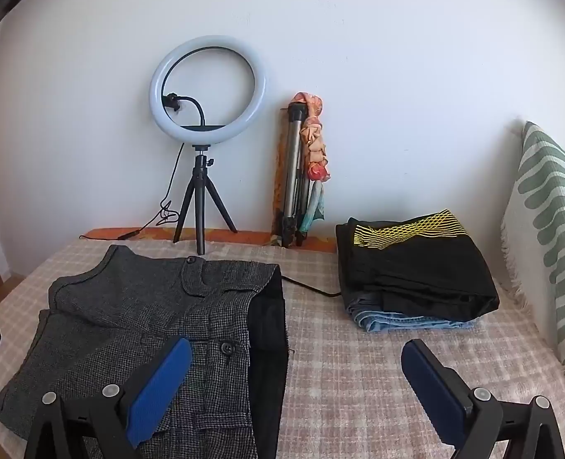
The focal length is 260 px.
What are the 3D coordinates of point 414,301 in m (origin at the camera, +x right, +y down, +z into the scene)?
(0.178, 0.093, 0.302)

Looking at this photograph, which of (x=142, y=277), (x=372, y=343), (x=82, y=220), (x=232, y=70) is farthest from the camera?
(x=82, y=220)

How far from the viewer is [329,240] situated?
0.600 metres

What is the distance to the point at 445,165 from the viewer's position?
50.2 centimetres

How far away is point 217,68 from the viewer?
0.475 metres

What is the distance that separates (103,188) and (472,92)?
3.355 feet

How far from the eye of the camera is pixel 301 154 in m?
0.490

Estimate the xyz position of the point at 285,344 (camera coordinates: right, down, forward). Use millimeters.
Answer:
(3, 135, 281)

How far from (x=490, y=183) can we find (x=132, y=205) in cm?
97.6

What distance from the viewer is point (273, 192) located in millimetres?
586

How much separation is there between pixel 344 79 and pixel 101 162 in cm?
67.9

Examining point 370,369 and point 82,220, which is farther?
point 82,220

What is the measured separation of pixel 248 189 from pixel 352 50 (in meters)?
0.398

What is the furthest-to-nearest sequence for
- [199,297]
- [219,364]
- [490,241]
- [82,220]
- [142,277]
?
[82,220], [490,241], [142,277], [199,297], [219,364]

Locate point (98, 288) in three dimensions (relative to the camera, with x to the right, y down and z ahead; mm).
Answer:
(-317, 88, 348)

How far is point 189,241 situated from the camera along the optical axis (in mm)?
546

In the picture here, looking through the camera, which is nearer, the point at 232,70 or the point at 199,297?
the point at 199,297

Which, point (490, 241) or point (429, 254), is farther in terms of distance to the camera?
point (490, 241)

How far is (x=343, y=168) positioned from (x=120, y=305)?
501mm

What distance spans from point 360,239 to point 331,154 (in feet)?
0.669

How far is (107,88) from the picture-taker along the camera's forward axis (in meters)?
0.511

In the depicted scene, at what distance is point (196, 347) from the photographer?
26.7cm

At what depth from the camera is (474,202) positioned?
518 millimetres
